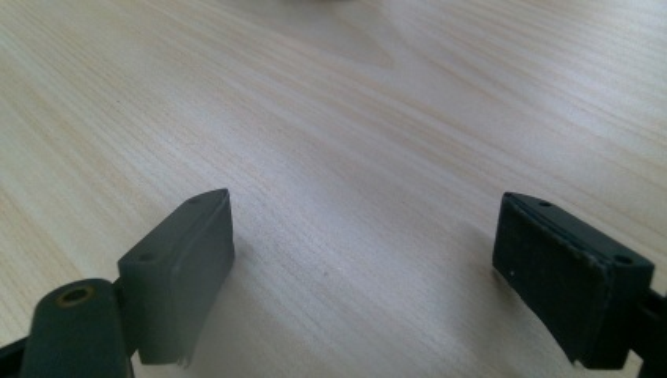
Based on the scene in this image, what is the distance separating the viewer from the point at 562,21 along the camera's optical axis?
163 mm

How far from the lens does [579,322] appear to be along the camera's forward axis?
0.214ft

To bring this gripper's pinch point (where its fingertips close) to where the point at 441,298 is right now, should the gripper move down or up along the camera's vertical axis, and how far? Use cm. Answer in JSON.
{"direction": "down", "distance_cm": 2.6}

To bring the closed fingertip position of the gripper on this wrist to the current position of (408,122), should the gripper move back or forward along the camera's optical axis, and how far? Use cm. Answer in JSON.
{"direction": "forward", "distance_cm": 1.9}

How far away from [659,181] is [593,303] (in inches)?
3.69

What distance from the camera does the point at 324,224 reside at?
11.0 cm

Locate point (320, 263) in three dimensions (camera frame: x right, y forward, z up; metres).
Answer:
(-0.004, 0.104, -0.023)

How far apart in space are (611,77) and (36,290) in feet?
0.734

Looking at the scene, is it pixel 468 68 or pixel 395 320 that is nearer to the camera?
pixel 395 320

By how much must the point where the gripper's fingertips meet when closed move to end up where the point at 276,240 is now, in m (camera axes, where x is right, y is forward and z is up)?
(-0.027, -0.005, -0.010)

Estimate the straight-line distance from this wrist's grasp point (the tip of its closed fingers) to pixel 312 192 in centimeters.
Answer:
1.7

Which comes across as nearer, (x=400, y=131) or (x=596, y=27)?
(x=400, y=131)

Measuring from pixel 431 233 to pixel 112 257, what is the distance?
0.099 metres

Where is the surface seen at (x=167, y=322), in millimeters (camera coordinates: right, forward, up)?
(-30, 62, -24)

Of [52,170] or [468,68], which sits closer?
[52,170]

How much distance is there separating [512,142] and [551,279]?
70mm

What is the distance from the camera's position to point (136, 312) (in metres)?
0.061

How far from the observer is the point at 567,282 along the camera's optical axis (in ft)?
0.220

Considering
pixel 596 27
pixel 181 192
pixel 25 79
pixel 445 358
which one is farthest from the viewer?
pixel 596 27

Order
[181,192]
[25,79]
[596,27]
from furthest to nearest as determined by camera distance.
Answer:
[596,27] > [25,79] > [181,192]

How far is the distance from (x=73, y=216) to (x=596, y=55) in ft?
0.713

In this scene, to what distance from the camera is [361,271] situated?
103 millimetres

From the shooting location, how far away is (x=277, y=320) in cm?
9.6

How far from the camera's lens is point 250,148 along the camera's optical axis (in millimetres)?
124

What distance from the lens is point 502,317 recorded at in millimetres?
98

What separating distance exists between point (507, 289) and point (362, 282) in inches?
1.70

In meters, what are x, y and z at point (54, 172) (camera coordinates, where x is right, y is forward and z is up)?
(-0.096, 0.117, 0.006)
